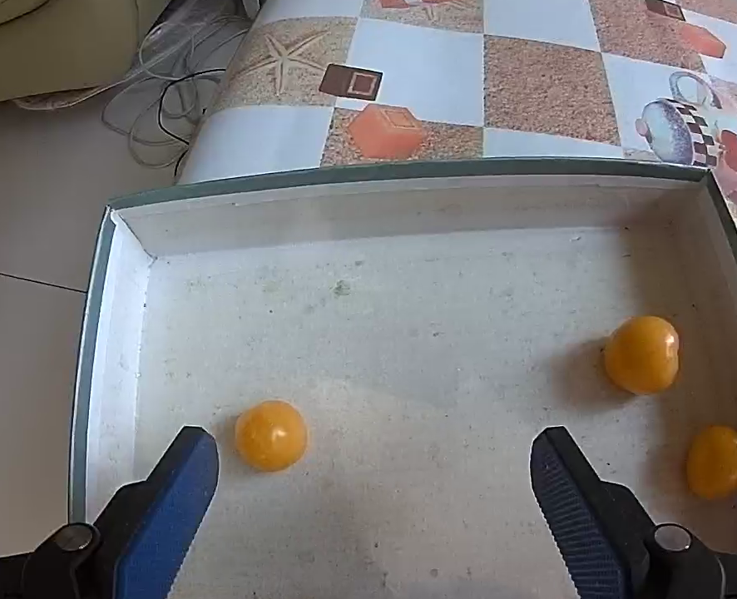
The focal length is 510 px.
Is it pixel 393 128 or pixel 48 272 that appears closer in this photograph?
pixel 393 128

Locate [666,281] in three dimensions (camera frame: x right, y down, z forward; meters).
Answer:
(0.111, -0.007, 0.168)

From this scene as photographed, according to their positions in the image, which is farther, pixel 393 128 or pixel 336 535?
pixel 393 128

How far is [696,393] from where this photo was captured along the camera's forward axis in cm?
15.0

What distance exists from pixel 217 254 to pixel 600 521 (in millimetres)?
151

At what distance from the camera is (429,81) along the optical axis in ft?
0.711

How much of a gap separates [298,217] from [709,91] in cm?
21.8

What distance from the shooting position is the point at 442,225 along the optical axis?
0.576 feet

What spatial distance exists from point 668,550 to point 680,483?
0.303 feet

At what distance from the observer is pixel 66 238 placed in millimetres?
897

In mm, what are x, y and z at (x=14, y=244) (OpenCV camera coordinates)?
(-759, -118, 908)

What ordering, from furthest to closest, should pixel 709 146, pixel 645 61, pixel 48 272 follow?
pixel 48 272, pixel 645 61, pixel 709 146

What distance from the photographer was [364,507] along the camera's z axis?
0.471 ft

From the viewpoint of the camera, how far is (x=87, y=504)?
0.397 feet

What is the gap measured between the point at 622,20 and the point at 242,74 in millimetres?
209

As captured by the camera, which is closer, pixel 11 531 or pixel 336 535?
pixel 336 535

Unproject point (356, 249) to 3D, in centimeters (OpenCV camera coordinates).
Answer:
(-0.4, -1.7, 17.8)

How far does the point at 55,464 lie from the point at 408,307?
0.831m

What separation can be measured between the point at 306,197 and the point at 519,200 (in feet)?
0.232

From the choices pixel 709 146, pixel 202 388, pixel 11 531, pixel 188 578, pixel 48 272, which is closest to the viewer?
pixel 188 578

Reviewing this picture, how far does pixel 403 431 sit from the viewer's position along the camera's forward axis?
0.152 m

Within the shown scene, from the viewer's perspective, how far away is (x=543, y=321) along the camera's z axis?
16.4 centimetres

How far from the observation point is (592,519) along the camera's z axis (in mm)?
77
